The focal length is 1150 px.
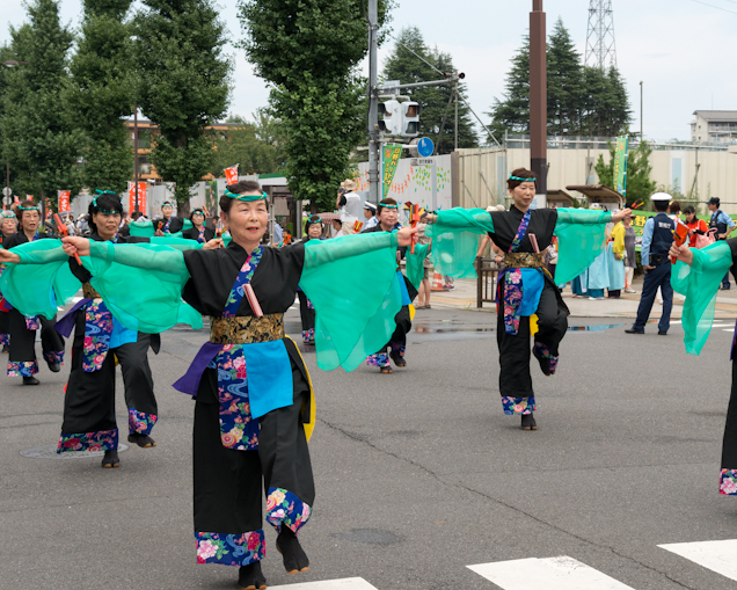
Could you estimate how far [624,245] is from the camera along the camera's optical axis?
2301 cm

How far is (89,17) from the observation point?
5051 centimetres

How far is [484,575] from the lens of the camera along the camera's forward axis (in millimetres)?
5121

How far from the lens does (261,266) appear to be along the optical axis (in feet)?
16.5

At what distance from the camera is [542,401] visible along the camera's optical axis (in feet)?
33.3

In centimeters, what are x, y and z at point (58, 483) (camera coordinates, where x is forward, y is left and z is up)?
(723, 192, -117)

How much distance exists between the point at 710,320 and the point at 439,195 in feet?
106

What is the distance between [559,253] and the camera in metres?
9.39

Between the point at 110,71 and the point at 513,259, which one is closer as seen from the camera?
the point at 513,259

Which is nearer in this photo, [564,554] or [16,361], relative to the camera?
[564,554]

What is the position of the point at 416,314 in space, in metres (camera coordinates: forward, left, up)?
(19.81, -0.83, -0.34)

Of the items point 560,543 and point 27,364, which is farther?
point 27,364

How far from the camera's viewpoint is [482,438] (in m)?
8.48

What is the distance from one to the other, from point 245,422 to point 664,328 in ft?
38.8

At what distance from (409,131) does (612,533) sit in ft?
53.4

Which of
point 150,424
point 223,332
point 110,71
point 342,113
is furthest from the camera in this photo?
point 110,71

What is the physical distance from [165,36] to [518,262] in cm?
3286

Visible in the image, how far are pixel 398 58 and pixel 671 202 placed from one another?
6135cm

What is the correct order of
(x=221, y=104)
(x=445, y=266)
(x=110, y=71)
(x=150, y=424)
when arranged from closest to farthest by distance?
(x=150, y=424)
(x=445, y=266)
(x=221, y=104)
(x=110, y=71)

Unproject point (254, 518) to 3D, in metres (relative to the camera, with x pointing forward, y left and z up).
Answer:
(4.97, 0.49, -0.96)

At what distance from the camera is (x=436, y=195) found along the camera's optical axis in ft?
126

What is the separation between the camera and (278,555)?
18.1ft

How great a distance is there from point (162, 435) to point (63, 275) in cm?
146
